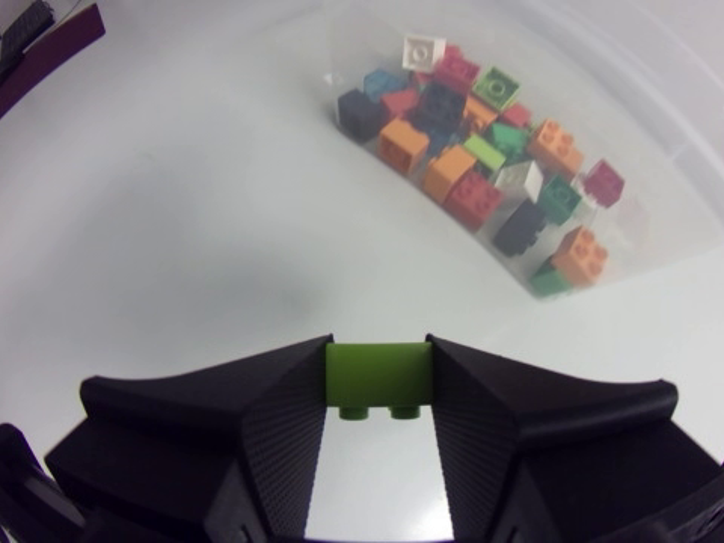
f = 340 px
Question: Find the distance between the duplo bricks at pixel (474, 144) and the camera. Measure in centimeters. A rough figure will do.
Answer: 17 centimeters.

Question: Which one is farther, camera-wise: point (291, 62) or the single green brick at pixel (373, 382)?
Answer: Point (291, 62).

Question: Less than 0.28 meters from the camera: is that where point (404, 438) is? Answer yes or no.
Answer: Yes.

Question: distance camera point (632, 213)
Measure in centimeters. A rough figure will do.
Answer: 12 centimeters.

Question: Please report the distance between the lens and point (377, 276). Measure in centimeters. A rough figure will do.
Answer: 23 centimeters.

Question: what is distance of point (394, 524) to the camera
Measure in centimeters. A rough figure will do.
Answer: 17 centimeters.

